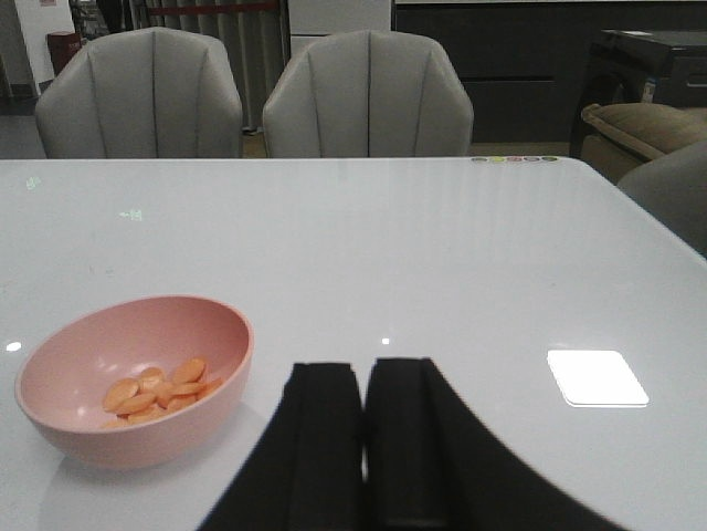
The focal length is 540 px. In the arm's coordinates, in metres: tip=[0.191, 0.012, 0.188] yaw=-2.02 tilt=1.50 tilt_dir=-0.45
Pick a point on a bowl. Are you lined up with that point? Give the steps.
Bowl: pixel (64, 378)
Where the gripper would land if lowered vertically: below the image
Gap right in the image ≈ -0.183 m
Gap up in the image ≈ 0.175 m
Image right, in the arm's axes = (cos(yaw), sin(yaw)) = (cos(-2.02), sin(-2.02)) = (-0.434, -0.901)
Image up, in the arm's axes = (-sin(yaw), cos(yaw)) = (0.901, -0.434)
Move = gap right × image right + gap up × image up = -0.183 × (-0.434, -0.901) + 0.175 × (0.901, -0.434) = (0.237, 0.089) m
New position = tip + move = (0.191, 0.012) + (0.237, 0.089) = (0.428, 0.101) m
Length of the move = √(0.237² + 0.089²) = 0.253 m
Lined up (within 0.02 m)? 0.253 ≥ 0.02, so no
